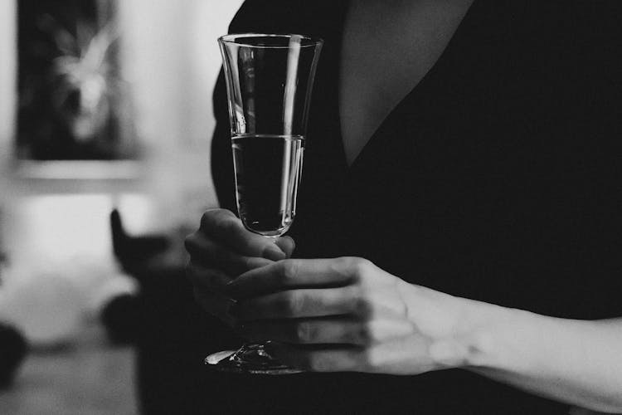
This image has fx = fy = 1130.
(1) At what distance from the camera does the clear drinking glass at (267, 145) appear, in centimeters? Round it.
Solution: about 63 cm
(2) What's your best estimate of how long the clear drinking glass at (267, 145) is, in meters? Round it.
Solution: about 0.19 m
